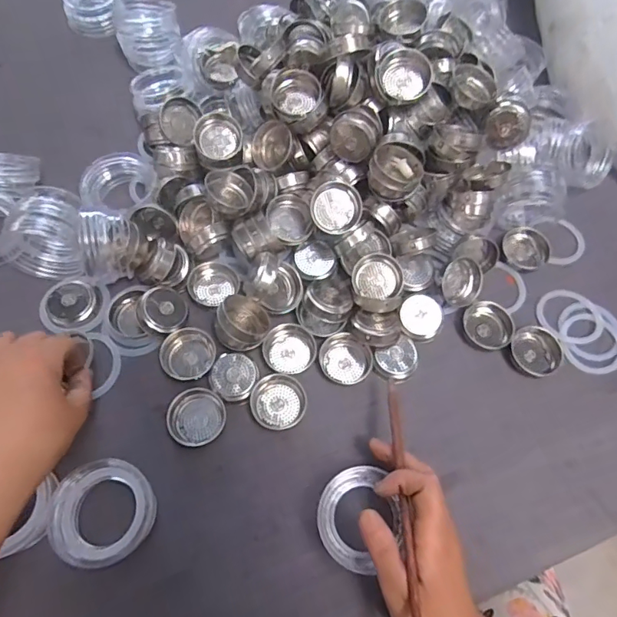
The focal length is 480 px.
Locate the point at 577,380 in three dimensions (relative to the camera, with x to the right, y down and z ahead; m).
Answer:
(0.237, 0.063, 0.423)

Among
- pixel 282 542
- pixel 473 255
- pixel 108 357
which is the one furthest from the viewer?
pixel 473 255

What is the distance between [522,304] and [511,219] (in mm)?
94

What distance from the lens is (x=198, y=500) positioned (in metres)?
0.366

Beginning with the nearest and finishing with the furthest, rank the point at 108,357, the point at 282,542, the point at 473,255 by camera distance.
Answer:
1. the point at 282,542
2. the point at 108,357
3. the point at 473,255

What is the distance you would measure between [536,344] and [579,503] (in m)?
0.133

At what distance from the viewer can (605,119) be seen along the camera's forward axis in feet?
1.628

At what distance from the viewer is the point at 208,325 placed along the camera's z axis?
0.432 meters

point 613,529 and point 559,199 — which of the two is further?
point 559,199

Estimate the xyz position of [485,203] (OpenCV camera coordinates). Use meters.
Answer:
(0.161, -0.095, 0.436)

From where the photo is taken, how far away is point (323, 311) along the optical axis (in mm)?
415

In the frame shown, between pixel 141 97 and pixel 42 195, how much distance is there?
0.161 meters

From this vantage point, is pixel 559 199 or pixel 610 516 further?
pixel 559 199

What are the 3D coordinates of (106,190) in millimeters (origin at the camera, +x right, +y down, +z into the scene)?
(-197, -115, 468)

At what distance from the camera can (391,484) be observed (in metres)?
0.323

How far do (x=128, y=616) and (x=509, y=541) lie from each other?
0.281 meters

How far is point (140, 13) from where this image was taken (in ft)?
1.761

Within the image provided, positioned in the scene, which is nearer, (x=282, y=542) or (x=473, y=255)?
(x=282, y=542)

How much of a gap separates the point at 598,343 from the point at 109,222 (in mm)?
454

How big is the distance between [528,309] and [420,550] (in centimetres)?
25.5

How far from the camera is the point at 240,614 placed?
337mm

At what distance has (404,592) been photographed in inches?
11.61

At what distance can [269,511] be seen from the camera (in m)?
0.366
